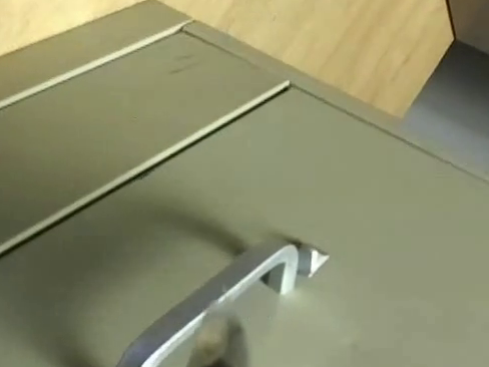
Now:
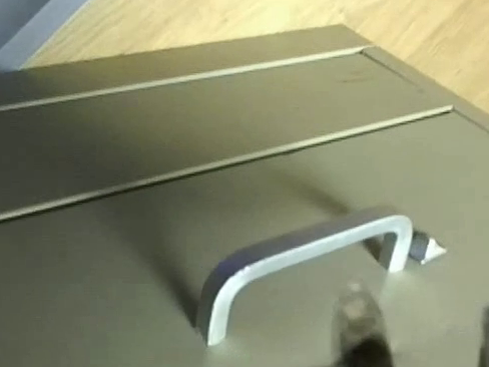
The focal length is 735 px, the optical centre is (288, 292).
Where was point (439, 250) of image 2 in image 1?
[322, 258]
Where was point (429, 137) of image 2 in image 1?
[277, 124]
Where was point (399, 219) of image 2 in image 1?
[287, 249]
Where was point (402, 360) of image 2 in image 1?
out of view
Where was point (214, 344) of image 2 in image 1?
out of view
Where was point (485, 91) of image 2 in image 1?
[302, 31]
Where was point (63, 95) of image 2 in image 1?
out of view
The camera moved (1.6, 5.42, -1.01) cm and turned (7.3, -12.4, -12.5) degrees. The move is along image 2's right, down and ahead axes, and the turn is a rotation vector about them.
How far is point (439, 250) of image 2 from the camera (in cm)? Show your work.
Same point in image 1: (322, 258)
Lens distortion: small
Without the rotation = (322, 258) rotated by (-7.3, 12.4, 12.5) degrees = (481, 378)
Shift in y = 378 - 250 = 128 px
Pixels from centre = 378 - 292 = 86 px
Depth = (focal length * move down - pixels from centre * move ahead) / shift = (735 * 5.42 - 86 * (-1.01)) / 128 = (3983.7 - (-86.86)) / 128 = 4070.56 / 128 = 31.8 cm
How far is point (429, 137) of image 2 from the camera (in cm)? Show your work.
Same point in image 1: (277, 124)
Lens distortion: small
Without the rotation = (277, 124) rotated by (-7.3, 12.4, 12.5) degrees = (463, 236)
Shift in y = 236 - 137 = 99 px
Pixels from centre = 236 - 292 = -56 px
Depth = (focal length * move down - pixels from centre * move ahead) / shift = (735 * 5.42 - (-56) * (-1.01)) / 99 = (3983.7 - 56.56) / 99 = 3927.14 / 99 = 39.7 cm
